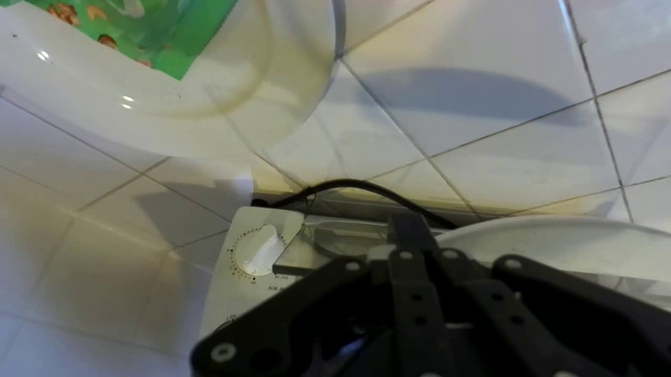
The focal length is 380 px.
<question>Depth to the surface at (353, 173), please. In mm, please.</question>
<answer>310mm</answer>
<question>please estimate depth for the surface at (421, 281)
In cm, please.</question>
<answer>10.4cm</answer>
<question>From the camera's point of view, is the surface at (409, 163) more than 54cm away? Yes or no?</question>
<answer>No</answer>
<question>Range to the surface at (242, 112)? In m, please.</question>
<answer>0.241m</answer>
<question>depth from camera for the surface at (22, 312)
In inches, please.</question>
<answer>14.1in</answer>
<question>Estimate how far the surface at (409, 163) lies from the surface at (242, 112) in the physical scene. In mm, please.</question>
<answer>129mm</answer>
